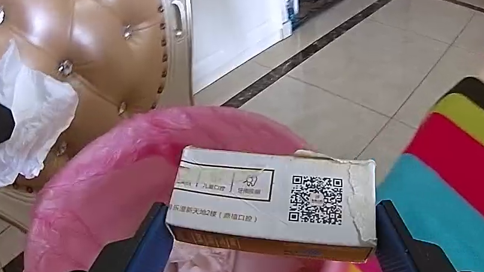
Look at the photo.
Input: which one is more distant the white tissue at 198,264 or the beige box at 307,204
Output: white tissue
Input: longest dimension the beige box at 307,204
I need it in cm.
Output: 6.5
